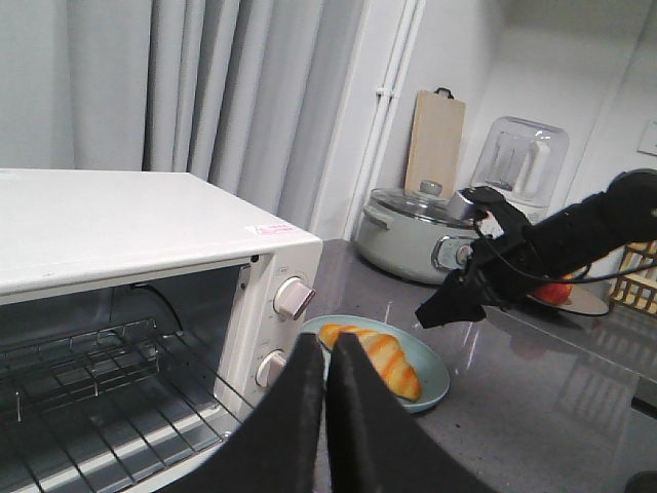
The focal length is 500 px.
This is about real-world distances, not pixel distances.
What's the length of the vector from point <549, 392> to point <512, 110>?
Point <549, 392> and point <512, 110> sit about 97.7 centimeters from each other.

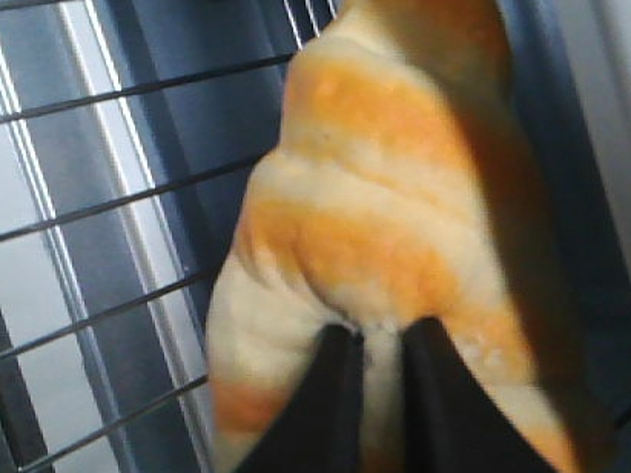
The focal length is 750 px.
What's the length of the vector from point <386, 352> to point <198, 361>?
Point <386, 352> and point <198, 361> sit about 12.9 centimeters from each other.

